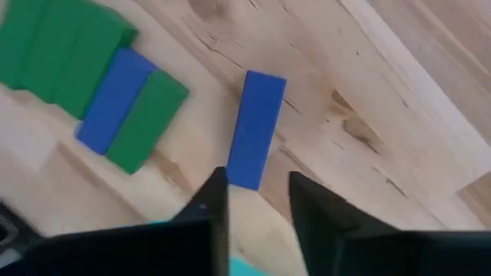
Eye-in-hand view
**Question:** what length is the blue block near (261, 100)
A. 15.2cm
B. 7.2cm
**Answer:** B. 7.2cm

**Question:** How wide does the blue block near (261, 100) measure, in cm?
**Answer:** 2.3cm

**Question:** Tell me how far into the scene the blue block near (261, 100) sits, measured from the camera.
A. 7.2cm
B. 5.0cm
C. 14.8cm
D. 10.3cm
**Answer:** C. 14.8cm

